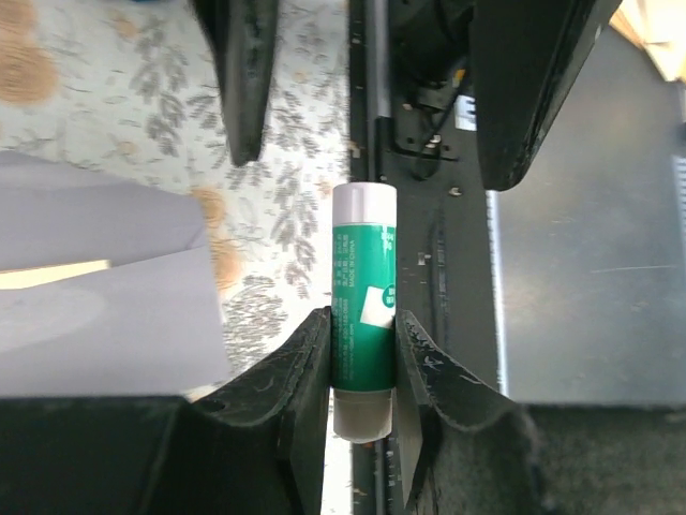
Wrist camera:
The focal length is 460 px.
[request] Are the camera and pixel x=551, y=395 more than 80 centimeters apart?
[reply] no
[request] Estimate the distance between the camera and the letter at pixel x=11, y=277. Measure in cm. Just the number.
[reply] 28.5
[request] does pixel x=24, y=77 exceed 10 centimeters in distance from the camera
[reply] yes
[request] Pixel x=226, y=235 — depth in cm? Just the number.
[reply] 34.3
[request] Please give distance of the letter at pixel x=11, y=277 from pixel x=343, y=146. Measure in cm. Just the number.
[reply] 25.1
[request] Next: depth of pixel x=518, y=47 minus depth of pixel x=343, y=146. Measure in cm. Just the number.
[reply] -27.2
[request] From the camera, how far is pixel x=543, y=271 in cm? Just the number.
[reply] 46.7
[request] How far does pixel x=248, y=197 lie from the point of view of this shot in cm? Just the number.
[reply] 35.4
